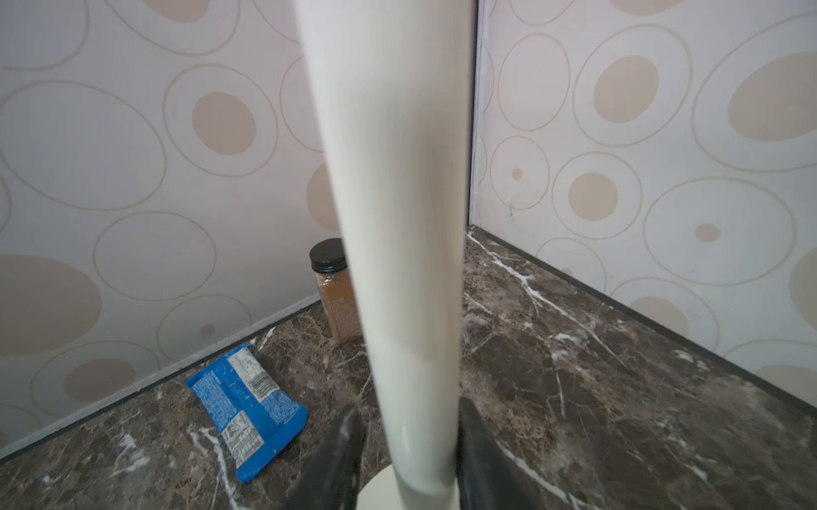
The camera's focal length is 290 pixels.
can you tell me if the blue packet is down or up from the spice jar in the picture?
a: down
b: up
a: down
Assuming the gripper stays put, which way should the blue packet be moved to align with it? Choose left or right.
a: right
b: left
a: right
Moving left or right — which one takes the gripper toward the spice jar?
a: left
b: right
a: left
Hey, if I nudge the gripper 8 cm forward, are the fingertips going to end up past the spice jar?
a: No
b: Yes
a: No
